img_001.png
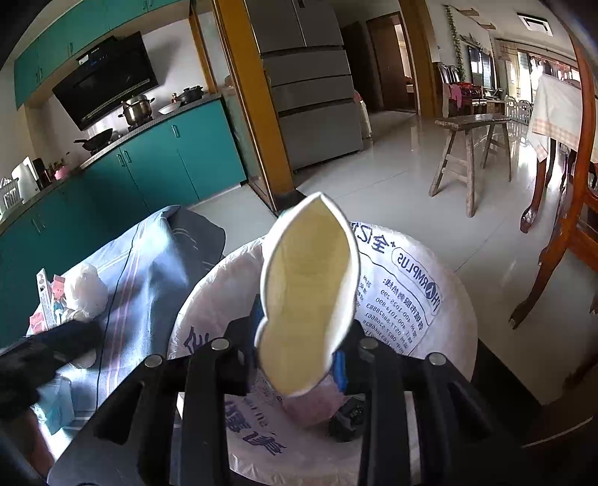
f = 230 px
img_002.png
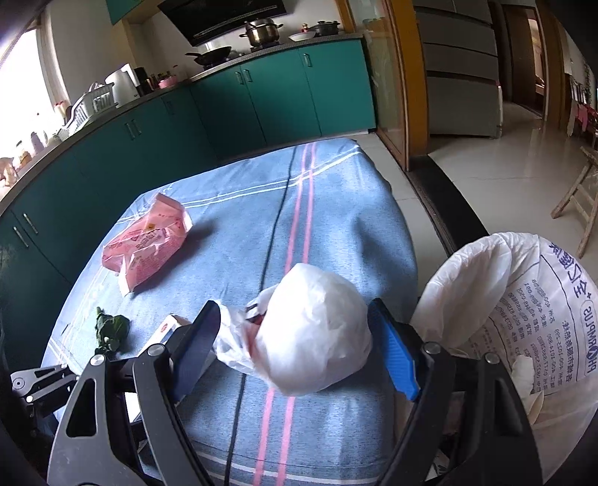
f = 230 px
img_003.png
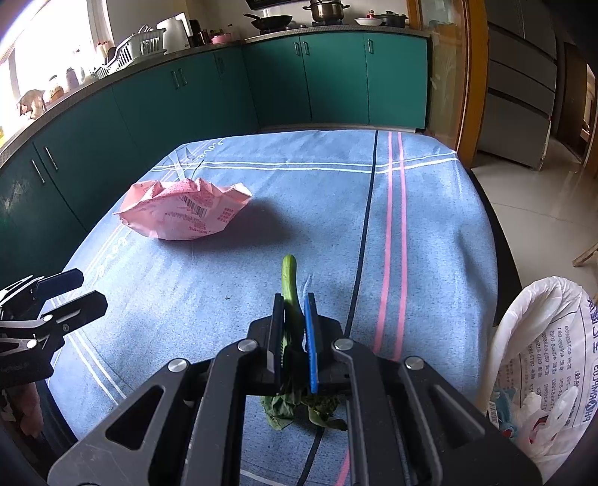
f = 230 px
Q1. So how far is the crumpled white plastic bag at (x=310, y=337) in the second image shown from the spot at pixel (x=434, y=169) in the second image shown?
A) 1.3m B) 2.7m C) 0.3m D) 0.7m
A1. A

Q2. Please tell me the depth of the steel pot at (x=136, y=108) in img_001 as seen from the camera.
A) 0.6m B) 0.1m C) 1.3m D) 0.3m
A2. C

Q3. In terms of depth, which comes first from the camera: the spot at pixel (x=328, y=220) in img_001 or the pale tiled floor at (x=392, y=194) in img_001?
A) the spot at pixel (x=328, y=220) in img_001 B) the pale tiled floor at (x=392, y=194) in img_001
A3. A

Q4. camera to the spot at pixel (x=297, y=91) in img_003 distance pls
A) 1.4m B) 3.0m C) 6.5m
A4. A

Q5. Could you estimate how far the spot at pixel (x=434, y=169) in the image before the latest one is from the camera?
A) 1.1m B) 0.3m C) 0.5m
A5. A

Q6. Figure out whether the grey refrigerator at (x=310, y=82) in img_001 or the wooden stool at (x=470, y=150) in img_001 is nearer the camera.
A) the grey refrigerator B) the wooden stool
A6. B

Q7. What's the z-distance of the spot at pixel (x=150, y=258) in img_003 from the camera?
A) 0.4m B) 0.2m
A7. B

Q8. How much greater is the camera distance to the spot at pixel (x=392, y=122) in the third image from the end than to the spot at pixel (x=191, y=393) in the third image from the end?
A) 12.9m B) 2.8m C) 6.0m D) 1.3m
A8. B

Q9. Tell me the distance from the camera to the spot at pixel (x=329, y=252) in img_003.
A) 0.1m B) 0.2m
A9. B

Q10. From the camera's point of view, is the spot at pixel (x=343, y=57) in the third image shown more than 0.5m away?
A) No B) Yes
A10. B

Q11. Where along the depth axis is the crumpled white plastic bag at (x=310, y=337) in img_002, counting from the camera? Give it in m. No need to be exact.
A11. 0.1m

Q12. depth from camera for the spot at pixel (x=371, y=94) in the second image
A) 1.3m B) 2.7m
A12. A

